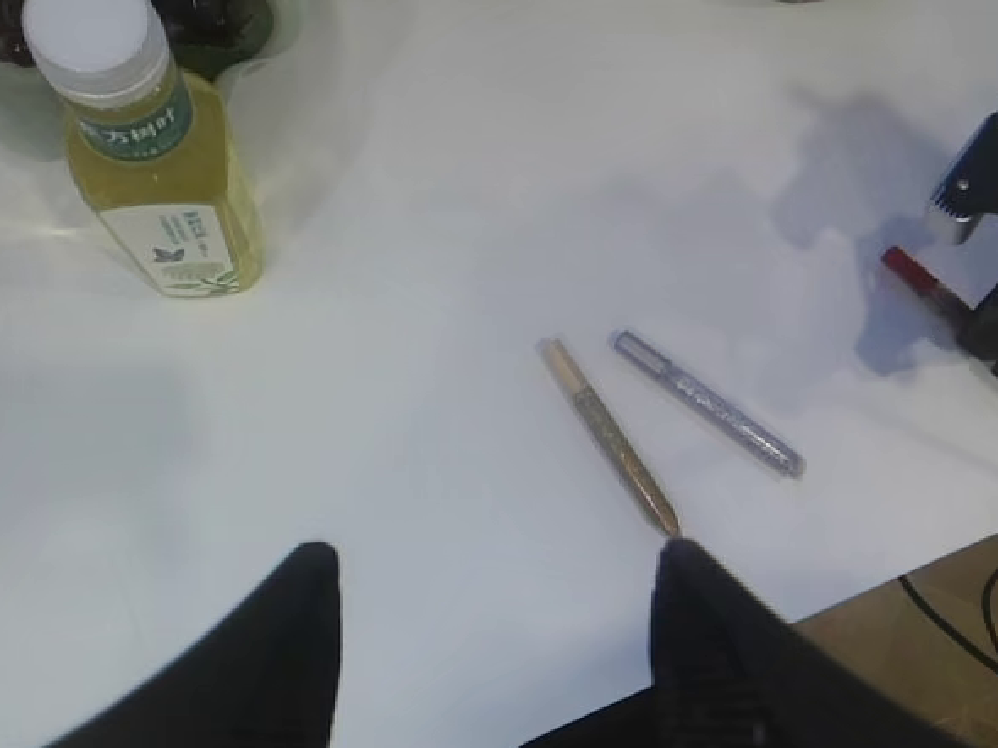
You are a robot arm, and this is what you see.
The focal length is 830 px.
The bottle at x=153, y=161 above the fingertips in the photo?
yes
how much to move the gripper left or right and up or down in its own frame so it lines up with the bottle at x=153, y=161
left: 4.9 inches, up: 1.4 inches
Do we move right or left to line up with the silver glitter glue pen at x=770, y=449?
right
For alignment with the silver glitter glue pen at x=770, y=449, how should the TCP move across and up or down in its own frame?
right: 6.2 inches, down: 5.2 inches
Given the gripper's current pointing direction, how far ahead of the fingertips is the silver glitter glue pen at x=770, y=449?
~12.8 inches
